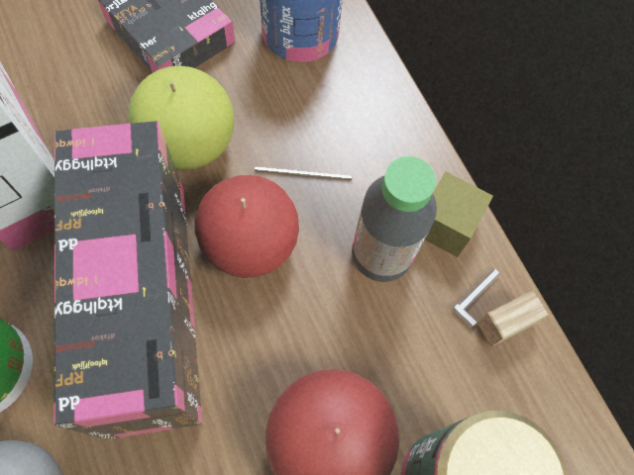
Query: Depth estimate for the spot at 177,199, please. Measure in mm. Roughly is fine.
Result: approximately 443 mm
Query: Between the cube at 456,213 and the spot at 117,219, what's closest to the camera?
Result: the spot at 117,219
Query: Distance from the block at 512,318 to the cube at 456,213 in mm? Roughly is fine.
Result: approximately 83 mm
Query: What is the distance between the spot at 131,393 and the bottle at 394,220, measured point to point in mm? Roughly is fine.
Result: approximately 177 mm
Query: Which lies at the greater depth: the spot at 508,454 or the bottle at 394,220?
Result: the bottle at 394,220
